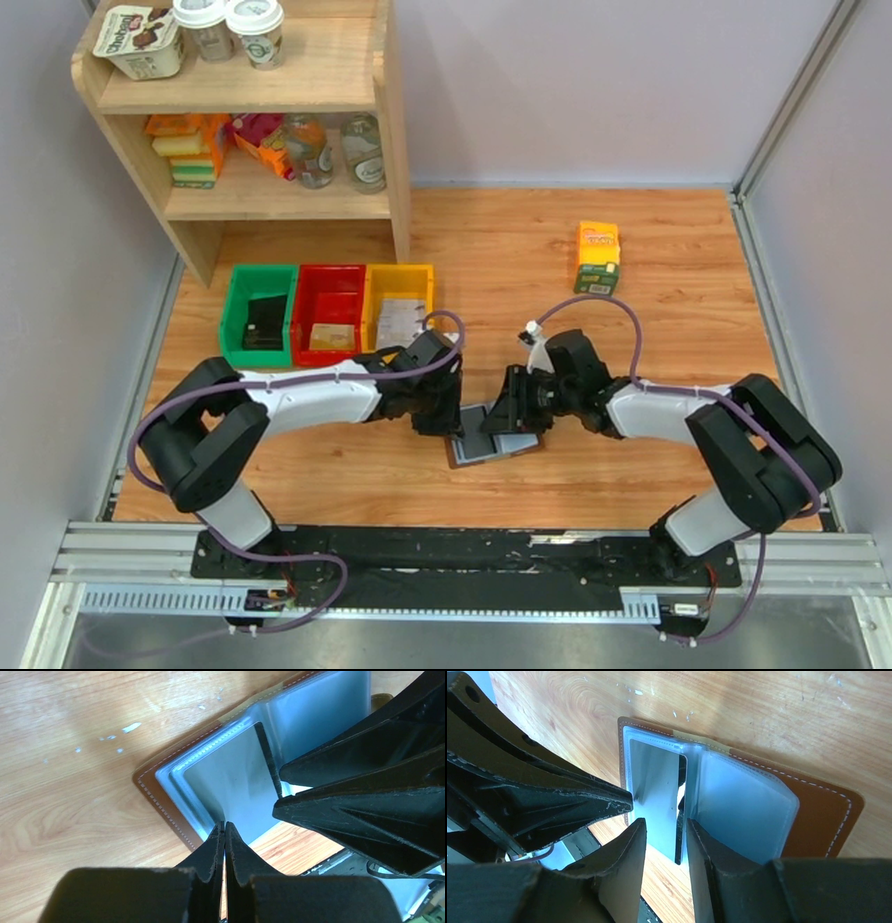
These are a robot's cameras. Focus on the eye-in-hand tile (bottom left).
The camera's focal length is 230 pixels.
- How big is the gap between the gripper tips and the card holder seen at x=149, y=789? Tell me briefly.
- The fingertips are 5.2 cm from the card holder seen at x=149, y=789.
